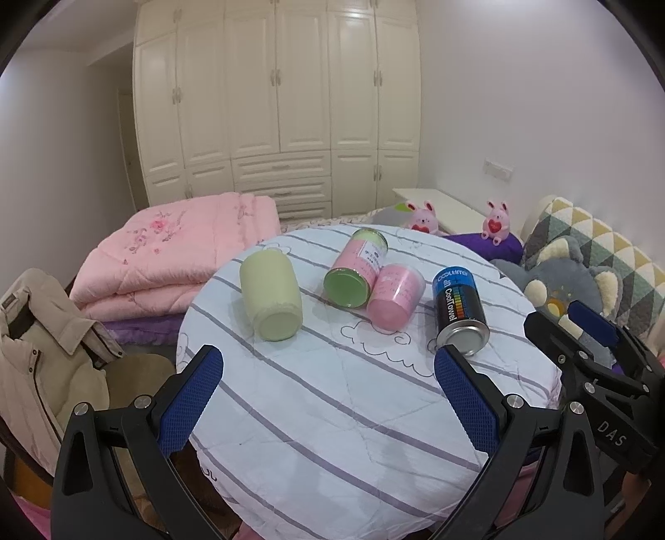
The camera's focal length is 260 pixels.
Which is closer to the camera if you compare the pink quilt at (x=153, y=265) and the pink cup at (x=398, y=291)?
pink cup
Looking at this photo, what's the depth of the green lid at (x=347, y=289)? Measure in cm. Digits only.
34.3
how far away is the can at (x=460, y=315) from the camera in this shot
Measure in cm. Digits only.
25.1
